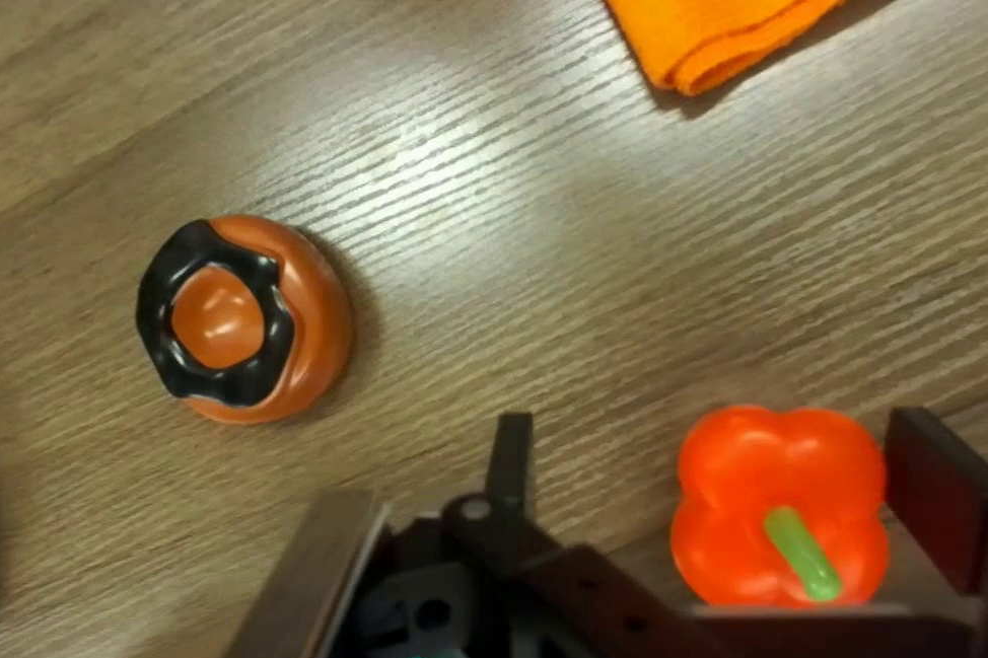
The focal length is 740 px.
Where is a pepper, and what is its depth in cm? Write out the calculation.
Pixel: (775, 477)
Edges: (679, 503), (881, 510)
Apparent size = sqrt((881 - 679)^2 + (510 - 503)^2) = 202 px
Actual size ≈ 4.6 cm
Depth = focal length * actual size / apparent size = 740 * 4.6 / 202 = 16.9 cm
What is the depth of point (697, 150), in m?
0.208
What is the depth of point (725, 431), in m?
0.175
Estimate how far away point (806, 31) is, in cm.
20.1
